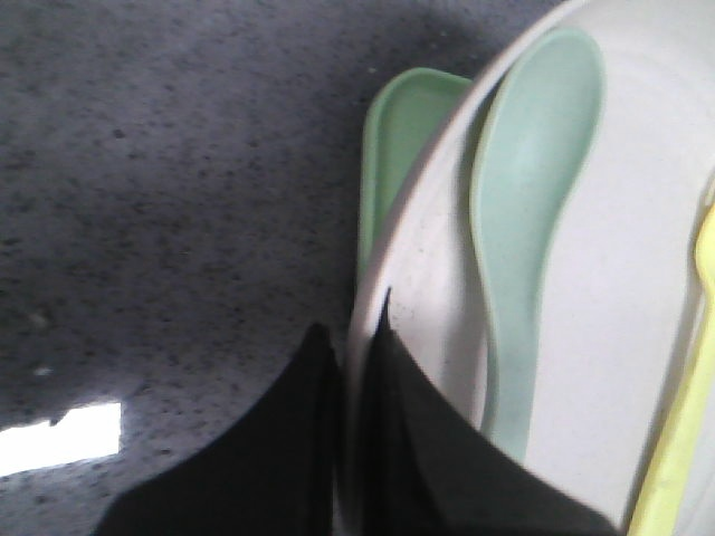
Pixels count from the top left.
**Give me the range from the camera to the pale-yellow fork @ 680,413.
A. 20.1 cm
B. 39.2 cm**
A.

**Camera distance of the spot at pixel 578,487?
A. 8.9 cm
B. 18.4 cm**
B.

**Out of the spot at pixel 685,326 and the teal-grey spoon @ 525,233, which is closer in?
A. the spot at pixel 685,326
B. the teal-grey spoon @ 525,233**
B.

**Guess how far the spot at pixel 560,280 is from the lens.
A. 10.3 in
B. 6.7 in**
B.

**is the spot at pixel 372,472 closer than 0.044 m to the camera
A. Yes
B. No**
B.

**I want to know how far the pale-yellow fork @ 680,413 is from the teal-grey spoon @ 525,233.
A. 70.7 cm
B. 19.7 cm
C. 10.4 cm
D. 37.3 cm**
C.

